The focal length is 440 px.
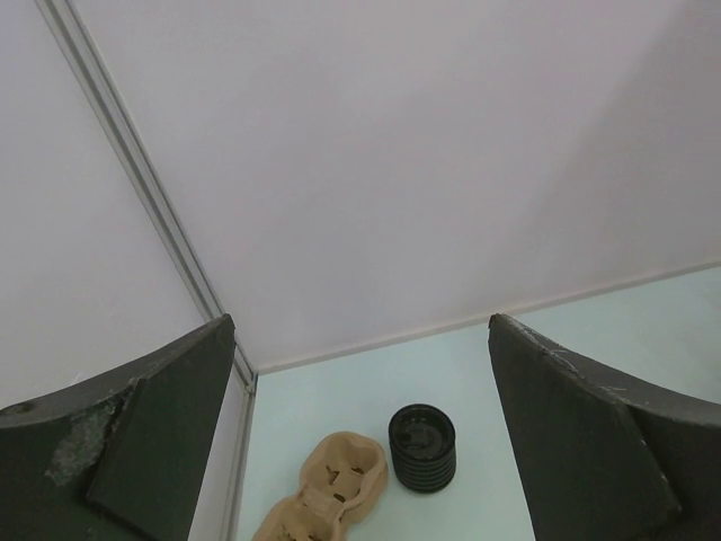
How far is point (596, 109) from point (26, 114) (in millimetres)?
773

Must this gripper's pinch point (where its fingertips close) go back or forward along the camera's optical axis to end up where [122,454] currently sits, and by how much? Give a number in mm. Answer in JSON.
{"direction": "back", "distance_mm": 68}

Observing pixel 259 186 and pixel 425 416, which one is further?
pixel 259 186

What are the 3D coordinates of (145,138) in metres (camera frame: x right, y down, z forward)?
(-0.323, -0.201, 0.646)

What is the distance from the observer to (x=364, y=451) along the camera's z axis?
60.6 centimetres

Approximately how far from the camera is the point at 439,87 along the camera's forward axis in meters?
0.65

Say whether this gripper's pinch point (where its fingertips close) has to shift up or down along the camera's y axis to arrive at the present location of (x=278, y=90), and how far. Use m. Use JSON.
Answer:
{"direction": "up", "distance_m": 0.282}

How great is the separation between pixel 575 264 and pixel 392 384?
1.388 feet

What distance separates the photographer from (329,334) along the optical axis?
2.863ft

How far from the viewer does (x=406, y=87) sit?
648mm

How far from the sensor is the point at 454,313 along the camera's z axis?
0.88m

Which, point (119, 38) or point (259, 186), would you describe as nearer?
point (119, 38)

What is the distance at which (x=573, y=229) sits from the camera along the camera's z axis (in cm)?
80.7

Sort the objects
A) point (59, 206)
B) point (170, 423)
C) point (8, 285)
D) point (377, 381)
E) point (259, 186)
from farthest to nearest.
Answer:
point (377, 381) → point (259, 186) → point (59, 206) → point (8, 285) → point (170, 423)

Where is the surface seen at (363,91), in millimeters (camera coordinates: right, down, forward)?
(-2, -268, 645)

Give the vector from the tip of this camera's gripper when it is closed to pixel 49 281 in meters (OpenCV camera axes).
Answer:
(-0.320, -0.010, 0.294)

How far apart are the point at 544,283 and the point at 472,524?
480 millimetres

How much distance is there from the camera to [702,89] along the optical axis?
27.45 inches

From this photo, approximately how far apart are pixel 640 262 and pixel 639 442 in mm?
940

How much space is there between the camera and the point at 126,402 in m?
0.08

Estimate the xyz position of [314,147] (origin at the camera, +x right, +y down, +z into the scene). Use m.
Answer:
(-0.077, -0.196, 0.680)

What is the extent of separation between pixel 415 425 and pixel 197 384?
1.788 feet

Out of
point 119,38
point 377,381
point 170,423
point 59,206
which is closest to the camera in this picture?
point 170,423

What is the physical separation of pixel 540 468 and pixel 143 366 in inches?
3.80

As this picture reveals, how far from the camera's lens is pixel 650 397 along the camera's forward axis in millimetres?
79

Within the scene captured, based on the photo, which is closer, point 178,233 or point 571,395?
point 571,395

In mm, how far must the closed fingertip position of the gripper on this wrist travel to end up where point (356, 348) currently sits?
745
